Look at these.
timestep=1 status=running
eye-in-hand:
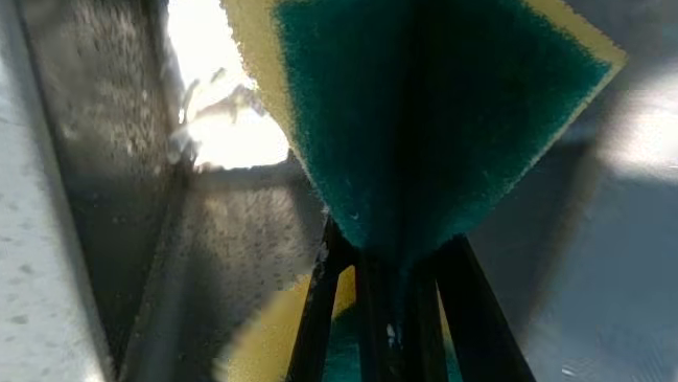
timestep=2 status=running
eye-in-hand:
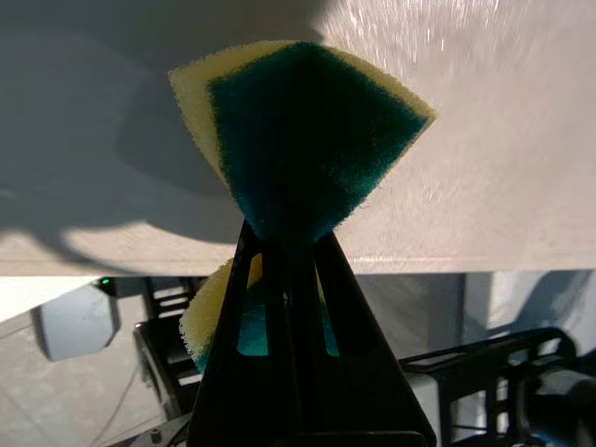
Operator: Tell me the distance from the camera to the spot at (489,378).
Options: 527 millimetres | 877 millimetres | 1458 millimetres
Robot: 527 millimetres
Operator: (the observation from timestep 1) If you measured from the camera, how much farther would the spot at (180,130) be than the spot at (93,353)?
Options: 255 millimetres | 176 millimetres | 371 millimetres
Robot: 176 millimetres
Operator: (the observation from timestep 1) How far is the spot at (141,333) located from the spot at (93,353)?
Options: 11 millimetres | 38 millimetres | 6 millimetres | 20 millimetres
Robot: 38 millimetres
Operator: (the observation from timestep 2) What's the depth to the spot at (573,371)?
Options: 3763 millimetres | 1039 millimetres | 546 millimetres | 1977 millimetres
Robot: 546 millimetres
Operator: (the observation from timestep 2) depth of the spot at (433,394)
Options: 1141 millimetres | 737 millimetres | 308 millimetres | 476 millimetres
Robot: 476 millimetres
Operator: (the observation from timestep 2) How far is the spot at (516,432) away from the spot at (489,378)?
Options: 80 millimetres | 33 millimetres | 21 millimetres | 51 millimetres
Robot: 80 millimetres
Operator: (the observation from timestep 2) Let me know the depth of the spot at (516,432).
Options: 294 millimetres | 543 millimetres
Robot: 543 millimetres
